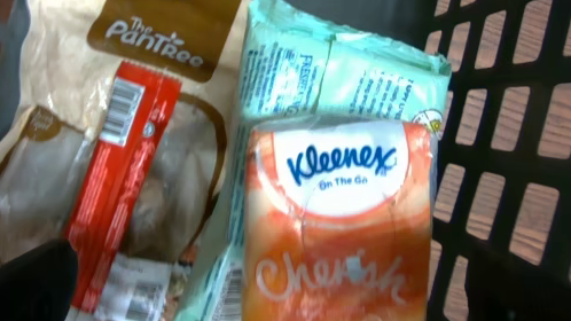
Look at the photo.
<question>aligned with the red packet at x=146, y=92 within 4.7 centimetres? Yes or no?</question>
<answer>no</answer>
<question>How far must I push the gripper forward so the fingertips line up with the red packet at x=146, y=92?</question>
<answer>0.112 metres</answer>
